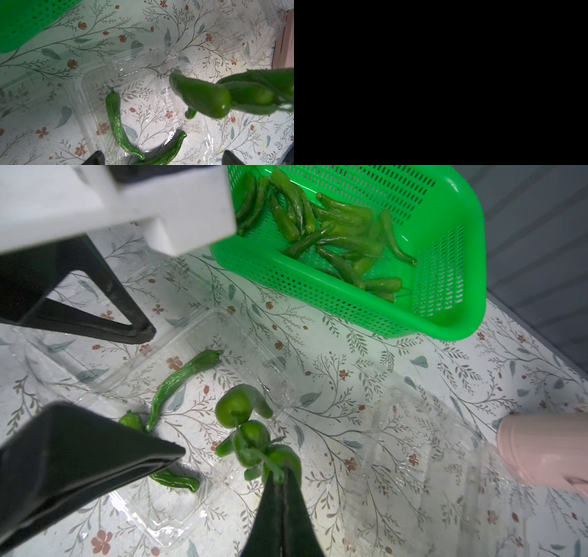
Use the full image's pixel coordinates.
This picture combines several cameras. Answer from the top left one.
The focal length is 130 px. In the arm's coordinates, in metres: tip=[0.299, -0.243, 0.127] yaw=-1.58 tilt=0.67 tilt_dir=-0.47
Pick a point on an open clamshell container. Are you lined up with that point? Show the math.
Open clamshell container: at (85, 88)
Going straight down, the gripper lands at: (137, 127)
Error right in the image ≈ -0.074 m
Error up in the image ≈ 0.054 m
Image right, in the arm's axes = (cos(yaw), sin(yaw)) = (cos(-1.58), sin(-1.58)) = (-0.009, -1.000)
Image up, in the arm's axes = (-sin(yaw), cos(yaw)) = (1.000, -0.009)
Move = error right × image right + error up × image up = -0.074 × (-0.009, -1.000) + 0.054 × (1.000, -0.009) = (0.055, 0.074) m
Target = tip + move = (0.299, -0.243) + (0.055, 0.074) = (0.354, -0.169) m
Length of the move = √(0.055² + 0.074²) = 0.092 m
Lined up (within 0.02 m)? 0.092 ≥ 0.02, so no
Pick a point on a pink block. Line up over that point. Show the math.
Pink block: at (292, 39)
Going straight down, the gripper lands at: (137, 127)
Error right in the image ≈ 0.352 m
Error up in the image ≈ 0.171 m
Image right, in the arm's axes = (cos(yaw), sin(yaw)) = (cos(-1.58), sin(-1.58)) = (-0.009, -1.000)
Image up, in the arm's axes = (-sin(yaw), cos(yaw)) = (1.000, -0.009)
Move = error right × image right + error up × image up = 0.352 × (-0.009, -1.000) + 0.171 × (1.000, -0.009) = (0.168, -0.354) m
Target = tip + move = (0.299, -0.243) + (0.168, -0.354) = (0.467, -0.597) m
Length of the move = √(0.168² + (-0.354)²) = 0.392 m
Lined up before moving (within 0.02 m)? 0.392 ≥ 0.02, so no
